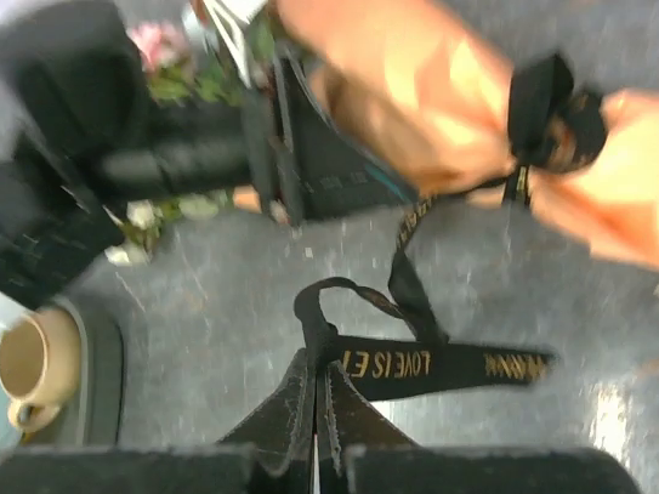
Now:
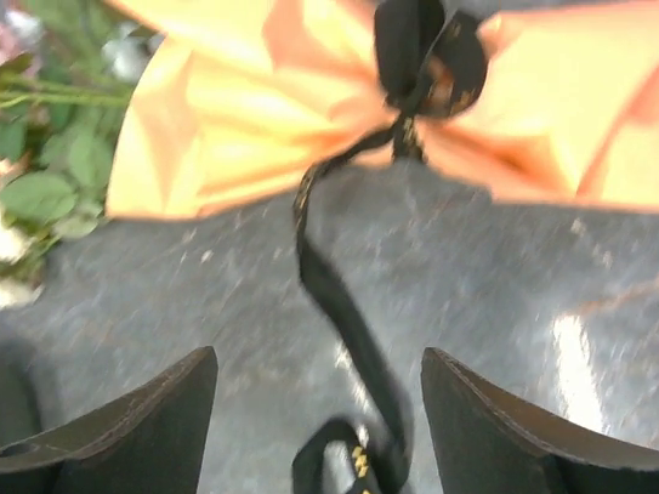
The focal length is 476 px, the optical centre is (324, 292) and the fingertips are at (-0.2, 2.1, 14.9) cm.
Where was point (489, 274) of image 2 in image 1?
[568, 319]
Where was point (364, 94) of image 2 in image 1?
[491, 142]
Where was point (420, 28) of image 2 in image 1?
[551, 98]
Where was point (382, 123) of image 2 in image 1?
[501, 169]
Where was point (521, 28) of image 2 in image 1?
[642, 109]
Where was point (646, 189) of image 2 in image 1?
out of view
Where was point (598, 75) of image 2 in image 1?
out of view
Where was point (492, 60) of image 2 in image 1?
[611, 132]
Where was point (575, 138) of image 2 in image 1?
out of view
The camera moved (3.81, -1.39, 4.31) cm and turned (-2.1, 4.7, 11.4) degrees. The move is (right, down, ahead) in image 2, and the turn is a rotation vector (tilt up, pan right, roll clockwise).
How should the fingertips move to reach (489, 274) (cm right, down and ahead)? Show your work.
In image 1: (568, 319)
Lens distortion: small
Corrected for the turn = (568, 319) rotated by (2.1, -4.7, -11.4) degrees = (520, 258)
Shift in x = 520 - 489 = 31 px
Pixels from centre = 520 - 324 = 196 px
Depth = (focal length * move right - pixels from centre * move ahead) / shift = (476 * 3.81 - 196 * 4.31) / 31 = (1813.56 - 844.76) / 31 = 968.8 / 31 = 31.3 cm
Right of the camera = (x - centre x) * depth / focal length = (489 - 324) * 31.3 / 476 = 10.8 cm
Down from the camera = (y - centre y) * depth / focal length = (274 - 292) * 31.3 / 476 = -1.2 cm
From the fingertips = (right, down, depth) - fingertips = (10.8, -1.2, 31.3) - (-0.2, 2.1, 14.9) = (11.0, -3.3, 16.4) cm
Between the fingers? no
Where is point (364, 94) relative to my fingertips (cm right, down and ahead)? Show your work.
In image 1: (491, 142)
Lens distortion: small
Corrected for the turn = (491, 142) rotated by (2.1, -4.7, -11.4) degrees = (416, 100)
Shift in x = 416 - 364 = 52 px
Pixels from centre = 416 - 324 = 92 px
Depth = (focal length * move right - pixels from centre * move ahead) / shift = (476 * 3.81 - 92 * 4.31) / 52 = (1813.56 - 396.52) / 52 = 1417.04 / 52 = 27.3 cm
Right of the camera = (x - centre x) * depth / focal length = (364 - 324) * 27.3 / 476 = 2.3 cm
Down from the camera = (y - centre y) * depth / focal length = (94 - 292) * 27.3 / 476 = -11.4 cm
From the fingertips = (right, down, depth) - fingertips = (2.3, -11.4, 27.3) - (-0.2, 2.1, 14.9) = (2.5, -13.5, 12.4) cm
Between the fingers? no
